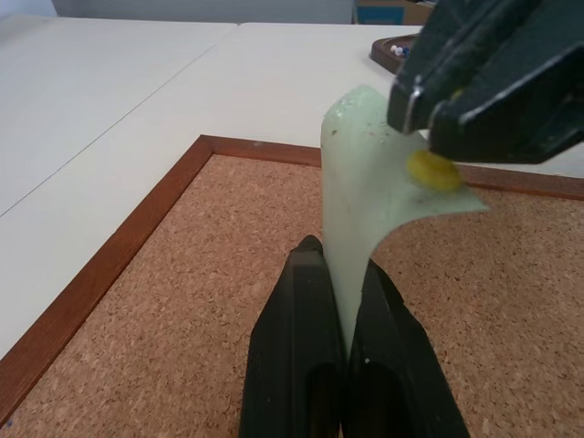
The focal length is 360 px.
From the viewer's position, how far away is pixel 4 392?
0.12m

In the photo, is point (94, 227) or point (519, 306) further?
point (94, 227)

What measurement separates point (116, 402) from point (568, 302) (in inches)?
6.82

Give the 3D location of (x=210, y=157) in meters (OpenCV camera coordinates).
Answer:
(-0.052, -0.041, 0.230)

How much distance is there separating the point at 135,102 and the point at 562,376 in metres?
0.35

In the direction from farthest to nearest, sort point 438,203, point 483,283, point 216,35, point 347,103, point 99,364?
point 216,35 > point 483,283 > point 99,364 > point 347,103 > point 438,203

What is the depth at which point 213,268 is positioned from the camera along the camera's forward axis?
16.1 centimetres

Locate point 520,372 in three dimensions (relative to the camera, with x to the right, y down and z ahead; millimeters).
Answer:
(79, 52, 122)

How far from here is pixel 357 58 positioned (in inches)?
15.36

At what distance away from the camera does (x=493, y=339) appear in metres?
0.13

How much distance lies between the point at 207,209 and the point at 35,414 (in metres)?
0.11

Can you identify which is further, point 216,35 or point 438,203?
point 216,35

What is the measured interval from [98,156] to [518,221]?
0.886 feet

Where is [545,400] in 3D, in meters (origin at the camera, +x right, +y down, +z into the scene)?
(0.082, 0.058, 0.115)

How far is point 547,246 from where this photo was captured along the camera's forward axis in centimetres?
16.4

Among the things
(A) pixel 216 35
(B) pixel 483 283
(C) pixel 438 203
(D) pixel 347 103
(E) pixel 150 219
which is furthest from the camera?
(A) pixel 216 35

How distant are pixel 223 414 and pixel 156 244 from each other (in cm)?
8.9

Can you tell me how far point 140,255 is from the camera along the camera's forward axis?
16.9cm

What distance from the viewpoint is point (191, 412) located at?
0.380 feet

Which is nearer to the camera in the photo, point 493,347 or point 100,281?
point 493,347

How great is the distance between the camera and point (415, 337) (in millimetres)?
62

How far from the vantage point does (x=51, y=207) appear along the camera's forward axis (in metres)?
0.21

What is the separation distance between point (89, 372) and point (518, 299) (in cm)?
16.6
